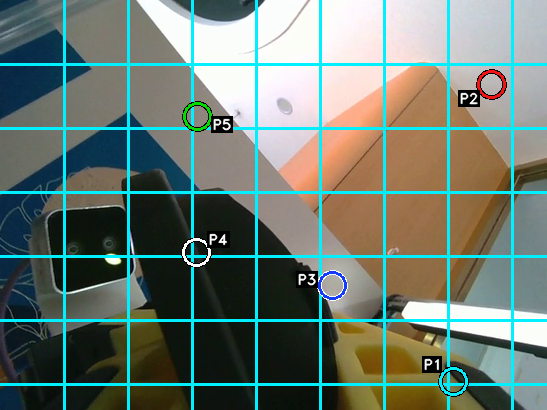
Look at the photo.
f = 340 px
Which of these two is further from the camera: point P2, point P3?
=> Point P2.
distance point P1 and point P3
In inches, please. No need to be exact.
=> 33 inches.
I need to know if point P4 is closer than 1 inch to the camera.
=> No.
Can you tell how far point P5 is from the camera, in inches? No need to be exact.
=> 31 inches.
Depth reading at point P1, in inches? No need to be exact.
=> 2 inches.
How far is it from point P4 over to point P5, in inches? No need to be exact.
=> 30 inches.
